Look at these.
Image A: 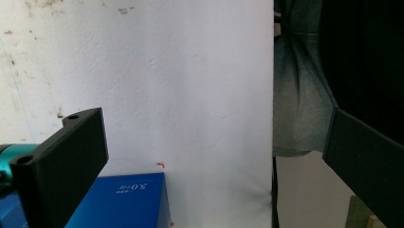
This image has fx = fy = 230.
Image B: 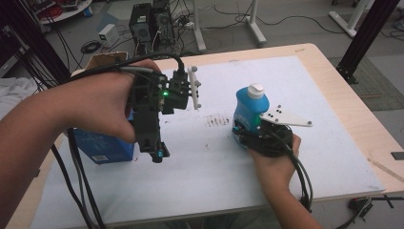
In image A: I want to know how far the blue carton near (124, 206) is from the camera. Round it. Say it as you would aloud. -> Twenty-four centimetres.
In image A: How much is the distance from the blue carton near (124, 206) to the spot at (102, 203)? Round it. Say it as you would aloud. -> Three centimetres.
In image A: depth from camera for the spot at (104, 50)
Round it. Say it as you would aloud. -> Twenty-five centimetres.
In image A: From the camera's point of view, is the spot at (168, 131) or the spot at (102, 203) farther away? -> The spot at (168, 131).
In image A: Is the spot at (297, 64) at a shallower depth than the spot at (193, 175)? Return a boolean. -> False
